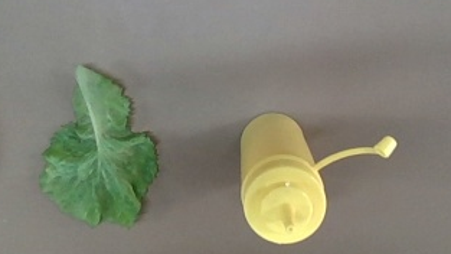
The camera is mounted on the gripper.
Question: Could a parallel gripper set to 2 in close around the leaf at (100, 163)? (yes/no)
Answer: No

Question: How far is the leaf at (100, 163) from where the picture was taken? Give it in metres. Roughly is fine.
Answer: About 0.57 m

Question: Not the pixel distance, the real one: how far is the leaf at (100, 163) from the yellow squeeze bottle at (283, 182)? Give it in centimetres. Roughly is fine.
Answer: About 23 cm

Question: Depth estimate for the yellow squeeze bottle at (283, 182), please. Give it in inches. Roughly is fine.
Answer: About 16 in

